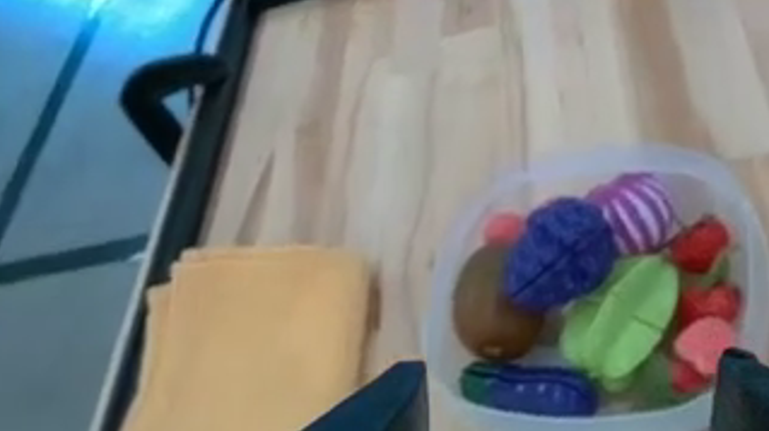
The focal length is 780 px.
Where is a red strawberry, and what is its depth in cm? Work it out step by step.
Pixel: (702, 244)
Edge pixels: (679, 266), (722, 223)
Size in pixels = sqrt((722 - 679)^2 + (266 - 223)^2) = 61 px
Actual size ≈ 3.1 cm
Depth = focal length * actual size / size in pixels = 780 * 3.1 / 61 = 39.6 cm
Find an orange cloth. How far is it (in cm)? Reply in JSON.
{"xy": [256, 316], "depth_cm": 46.7}
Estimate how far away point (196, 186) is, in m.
0.586
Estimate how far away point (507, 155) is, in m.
0.529
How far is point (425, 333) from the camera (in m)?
0.425
